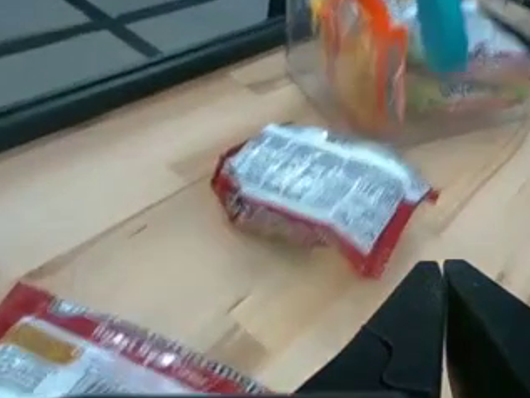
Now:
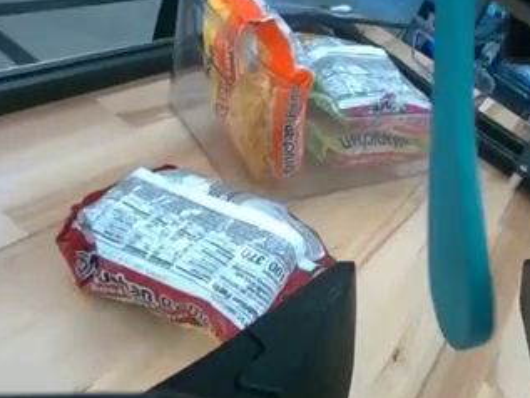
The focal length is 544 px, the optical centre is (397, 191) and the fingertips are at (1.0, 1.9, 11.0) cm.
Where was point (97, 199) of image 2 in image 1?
[238, 150]
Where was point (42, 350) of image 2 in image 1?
[209, 270]
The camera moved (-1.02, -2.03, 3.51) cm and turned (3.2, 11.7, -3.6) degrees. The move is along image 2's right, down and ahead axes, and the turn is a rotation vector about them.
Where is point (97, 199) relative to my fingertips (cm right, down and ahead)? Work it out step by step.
Match in image 1: (238, 150)
Lens distortion: small
Corrected for the turn = (238, 150) rotated by (-3.2, -11.7, 3.6) degrees = (111, 164)
Shift in y = 164 − 199 = -35 px
Pixels from centre = 164 − 191 = -27 px
Depth = (focal length × move down − pixels from centre × move ahead) / shift = (544 × (-2.03) − (-27) × 3.51) / (-35) = (-1104.32 − (-94.77)) / (-35) = -1009.55 / (-35) = 28.8 cm
Right of the camera ≈ -16.0 cm
Down from the camera ≈ 0.5 cm
Offset = (right, down, depth) − fingertips = (-16.0, 0.5, 28.8) − (1.0, 1.9, 11.0) = (-17.0, -1.4, 17.8) cm
Between the fingers? no
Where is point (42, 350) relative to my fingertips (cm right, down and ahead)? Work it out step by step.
Match in image 1: (209, 270)
Lens distortion: small
Corrected for the turn = (209, 270) rotated by (-3.2, -11.7, 3.6) degrees = (64, 294)
Shift in y = 294 − 350 = -56 px
Pixels from centre = 294 − 191 = 103 px
Depth = (focal length × move down − pixels from centre × move ahead) / shift = (544 × (-2.03) − 103 × 3.51) / (-56) = (-1104.32 − 361.53) / (-56) = -1465.85 / (-56) = 26.2 cm
Right of the camera ≈ -17.4 cm
Down from the camera ≈ 7.8 cm
Offset = (right, down, depth) − fingertips = (-17.4, 7.8, 26.2) − (1.0, 1.9, 11.0) = (-18.4, 5.9, 15.2) cm
Between the fingers? no
